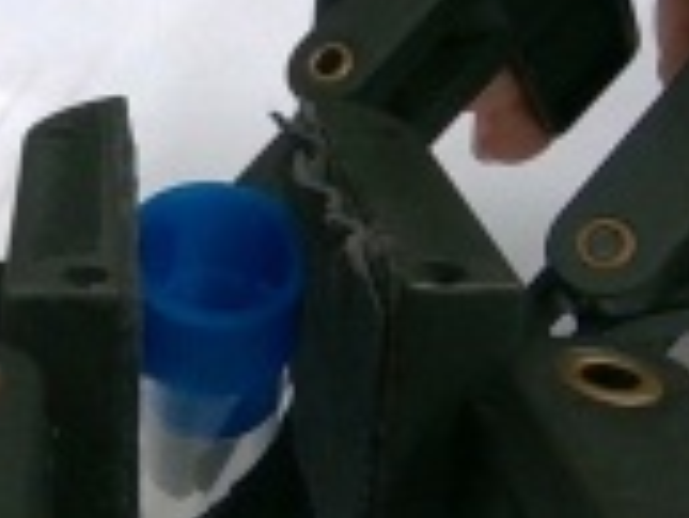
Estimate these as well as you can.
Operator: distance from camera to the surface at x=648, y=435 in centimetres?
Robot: 7.1 cm
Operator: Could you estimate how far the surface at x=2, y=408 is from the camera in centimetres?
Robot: 6.7 cm
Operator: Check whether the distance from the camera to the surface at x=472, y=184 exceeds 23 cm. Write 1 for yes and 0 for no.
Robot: 1
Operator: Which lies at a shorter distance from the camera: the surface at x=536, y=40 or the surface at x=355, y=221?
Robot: the surface at x=355, y=221
